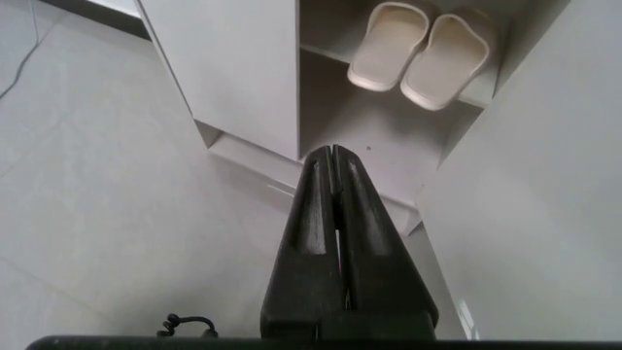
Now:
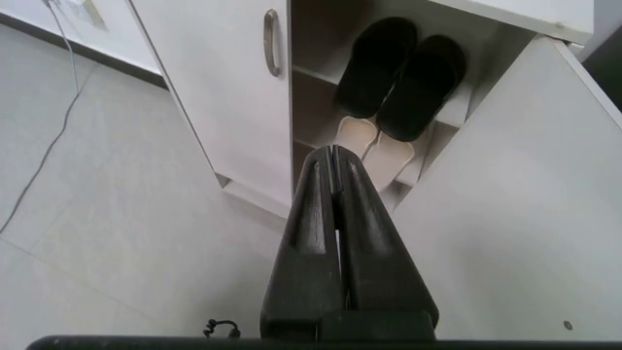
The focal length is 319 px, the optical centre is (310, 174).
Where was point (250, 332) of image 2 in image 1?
[234, 333]
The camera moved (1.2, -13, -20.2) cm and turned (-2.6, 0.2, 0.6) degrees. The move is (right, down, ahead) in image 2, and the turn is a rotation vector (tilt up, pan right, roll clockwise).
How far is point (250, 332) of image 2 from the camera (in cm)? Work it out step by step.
Same point in image 1: (234, 333)
Lens distortion: small
With the camera's turn undone = (234, 333) rotated by (2.6, -0.2, -0.6) degrees = (236, 316)
Disparity in y = 316 - 332 = -16 px
Pixels from centre = 316 - 174 = 142 px
Depth = (focal length * move down - pixels from centre * move ahead) / disparity = (319 * (-13) - 142 * (-20.2)) / (-16) = (-4147 - (-2868.4)) / (-16) = -1278.6 / (-16) = 79.9 cm
